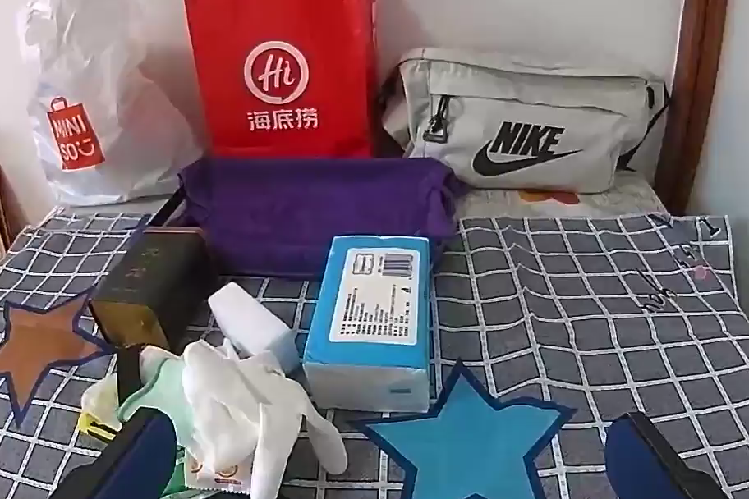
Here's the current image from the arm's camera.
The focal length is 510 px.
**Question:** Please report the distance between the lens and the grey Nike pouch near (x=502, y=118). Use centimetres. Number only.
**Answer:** 60.4

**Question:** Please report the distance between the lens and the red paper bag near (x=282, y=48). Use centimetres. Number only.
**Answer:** 57.8

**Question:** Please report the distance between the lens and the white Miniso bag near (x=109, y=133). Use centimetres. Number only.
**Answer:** 55.8

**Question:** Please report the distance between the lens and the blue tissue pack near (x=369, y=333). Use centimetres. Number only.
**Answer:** 36.9

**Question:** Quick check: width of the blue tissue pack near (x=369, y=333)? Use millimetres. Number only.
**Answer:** 90

